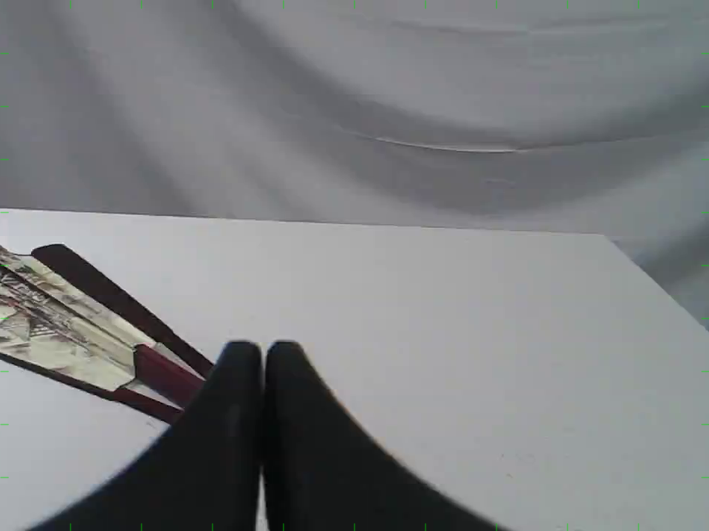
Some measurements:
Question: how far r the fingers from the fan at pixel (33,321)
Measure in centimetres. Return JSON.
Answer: {"answer_cm": 41.4}

